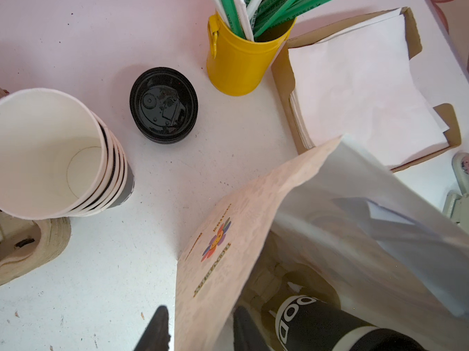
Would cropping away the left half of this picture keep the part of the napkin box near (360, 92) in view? Yes
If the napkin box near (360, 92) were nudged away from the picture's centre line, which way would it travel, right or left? Right
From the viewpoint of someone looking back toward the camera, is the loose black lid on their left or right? Right
